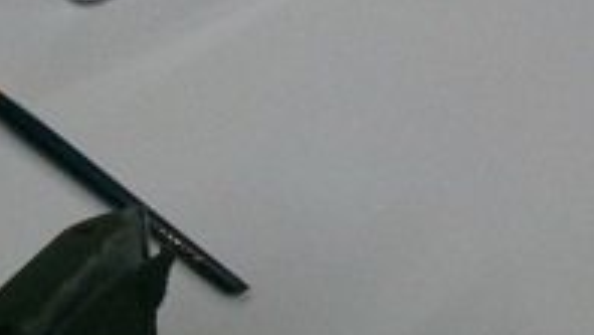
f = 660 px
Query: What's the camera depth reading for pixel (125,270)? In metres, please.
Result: 0.086 m
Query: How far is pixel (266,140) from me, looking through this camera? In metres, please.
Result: 0.223 m
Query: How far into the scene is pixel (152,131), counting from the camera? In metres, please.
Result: 0.223 m
